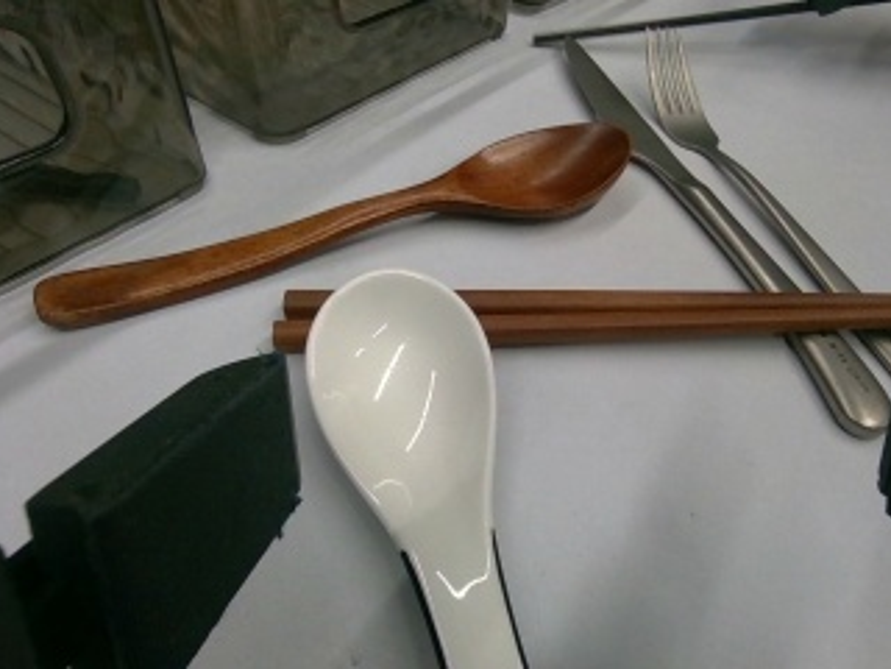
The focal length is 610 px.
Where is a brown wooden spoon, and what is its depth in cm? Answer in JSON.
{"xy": [544, 174], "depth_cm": 20.7}
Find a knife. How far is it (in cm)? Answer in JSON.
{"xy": [853, 391], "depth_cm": 17.2}
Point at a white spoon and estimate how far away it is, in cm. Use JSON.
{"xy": [396, 349], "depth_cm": 14.6}
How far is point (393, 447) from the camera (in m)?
0.13
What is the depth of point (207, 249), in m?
0.17
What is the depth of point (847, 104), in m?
0.31
